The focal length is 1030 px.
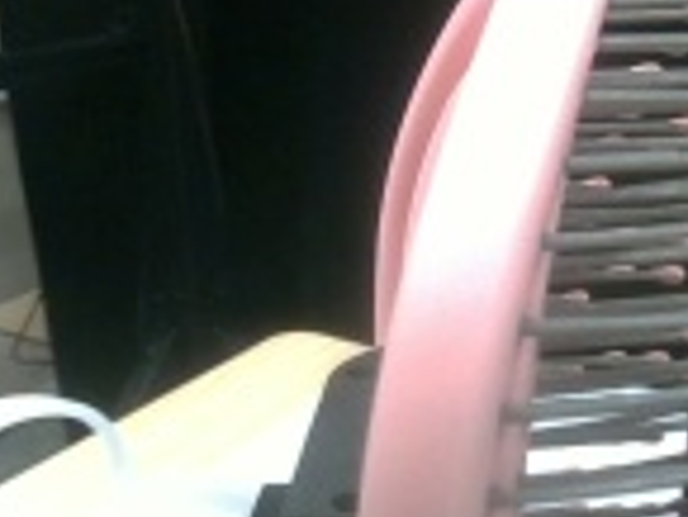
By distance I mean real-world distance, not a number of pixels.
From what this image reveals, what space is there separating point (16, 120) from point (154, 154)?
22.1 centimetres

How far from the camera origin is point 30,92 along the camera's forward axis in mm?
1361

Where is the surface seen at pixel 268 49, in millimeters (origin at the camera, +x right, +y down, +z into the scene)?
(-105, -303, 1577)

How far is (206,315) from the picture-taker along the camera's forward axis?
5.383 ft

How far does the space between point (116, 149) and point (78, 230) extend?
123mm

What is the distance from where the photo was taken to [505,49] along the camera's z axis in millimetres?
77

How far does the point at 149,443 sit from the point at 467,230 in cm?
54.4

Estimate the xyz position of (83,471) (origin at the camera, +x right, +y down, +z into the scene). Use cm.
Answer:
(-13.8, 11.6, 56.3)

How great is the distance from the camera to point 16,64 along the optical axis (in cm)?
131.1

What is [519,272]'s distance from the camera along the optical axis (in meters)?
0.070

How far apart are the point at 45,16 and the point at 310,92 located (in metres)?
0.389

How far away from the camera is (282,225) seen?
1.680m

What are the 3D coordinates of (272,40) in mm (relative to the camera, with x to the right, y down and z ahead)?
(-98, -315, 1568)

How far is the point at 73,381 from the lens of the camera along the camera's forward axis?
1.549 m

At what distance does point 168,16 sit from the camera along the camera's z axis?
4.801ft

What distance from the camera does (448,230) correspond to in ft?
0.234
